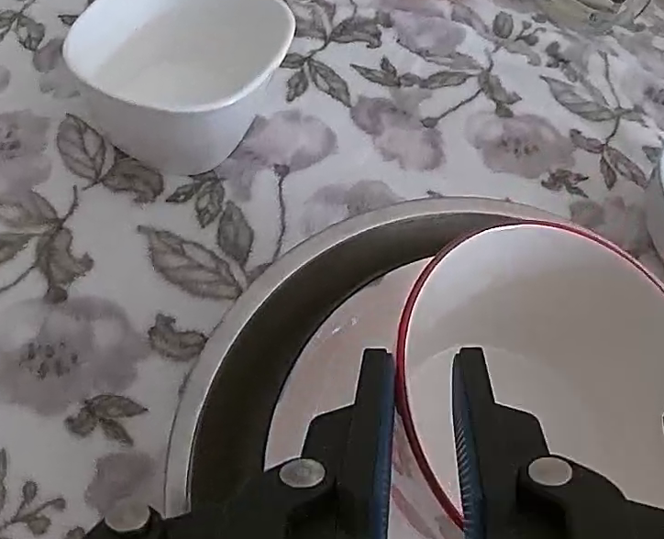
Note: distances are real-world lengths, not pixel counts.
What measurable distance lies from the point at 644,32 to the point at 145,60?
44.5 cm

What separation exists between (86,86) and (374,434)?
21.2 centimetres

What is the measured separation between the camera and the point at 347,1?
37.9 centimetres

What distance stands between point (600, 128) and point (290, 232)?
239mm

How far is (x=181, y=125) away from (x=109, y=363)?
0.109m

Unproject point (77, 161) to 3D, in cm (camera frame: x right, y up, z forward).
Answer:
(-13.8, 5.4, 27.6)

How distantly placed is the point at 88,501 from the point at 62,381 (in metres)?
0.053

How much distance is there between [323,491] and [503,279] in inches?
4.42

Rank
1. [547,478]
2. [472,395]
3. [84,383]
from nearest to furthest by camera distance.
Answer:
[547,478], [472,395], [84,383]

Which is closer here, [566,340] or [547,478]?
[547,478]

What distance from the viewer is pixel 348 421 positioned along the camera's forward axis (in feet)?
0.326

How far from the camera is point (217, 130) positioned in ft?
0.826

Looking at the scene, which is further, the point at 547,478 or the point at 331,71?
the point at 331,71

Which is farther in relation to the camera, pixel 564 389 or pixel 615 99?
pixel 615 99

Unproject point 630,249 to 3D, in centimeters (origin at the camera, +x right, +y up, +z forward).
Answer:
(18.1, 1.0, 31.0)

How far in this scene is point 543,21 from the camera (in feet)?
1.363

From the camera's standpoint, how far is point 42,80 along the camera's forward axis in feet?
0.978

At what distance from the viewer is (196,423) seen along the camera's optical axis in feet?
0.552

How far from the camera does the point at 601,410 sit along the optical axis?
17.6 centimetres

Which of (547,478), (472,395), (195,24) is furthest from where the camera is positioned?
(195,24)

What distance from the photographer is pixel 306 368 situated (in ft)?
0.577

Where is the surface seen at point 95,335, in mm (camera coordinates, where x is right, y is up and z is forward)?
(-106, -31, 236)

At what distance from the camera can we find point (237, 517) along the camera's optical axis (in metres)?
0.073
